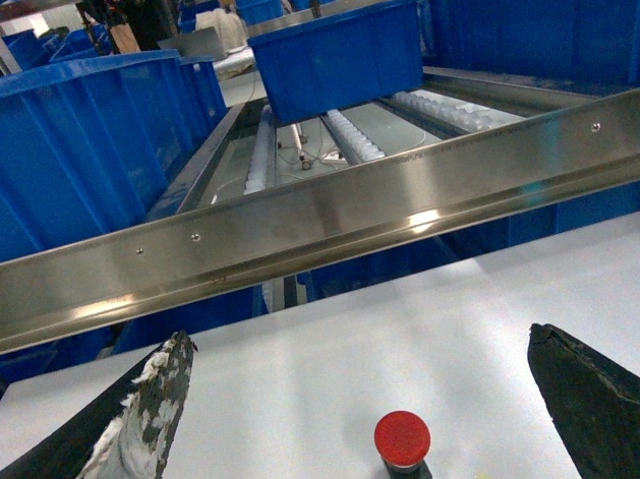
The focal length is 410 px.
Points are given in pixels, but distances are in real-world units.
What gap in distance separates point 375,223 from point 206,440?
0.272m

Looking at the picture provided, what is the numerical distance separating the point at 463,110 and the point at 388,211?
28.0cm

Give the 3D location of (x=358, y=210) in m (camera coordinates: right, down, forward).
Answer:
(0.039, -0.030, 0.419)

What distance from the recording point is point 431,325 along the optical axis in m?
0.443

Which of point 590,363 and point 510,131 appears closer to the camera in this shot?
point 590,363

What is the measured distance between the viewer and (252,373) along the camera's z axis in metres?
0.444

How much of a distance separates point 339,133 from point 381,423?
533mm

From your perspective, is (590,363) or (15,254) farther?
(15,254)

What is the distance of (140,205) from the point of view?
42.0cm

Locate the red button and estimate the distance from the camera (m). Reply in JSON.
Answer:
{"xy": [402, 441], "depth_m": 0.273}

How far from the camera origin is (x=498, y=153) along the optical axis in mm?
408

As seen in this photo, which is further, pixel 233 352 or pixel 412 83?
pixel 412 83

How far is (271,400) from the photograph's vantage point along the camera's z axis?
1.351ft

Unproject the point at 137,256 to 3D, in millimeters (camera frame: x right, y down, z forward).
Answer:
(-178, 17, 406)

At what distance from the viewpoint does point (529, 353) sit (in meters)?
0.099

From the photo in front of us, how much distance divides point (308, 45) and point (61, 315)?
2.096ft

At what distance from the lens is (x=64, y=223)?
389mm

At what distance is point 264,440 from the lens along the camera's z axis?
378 mm
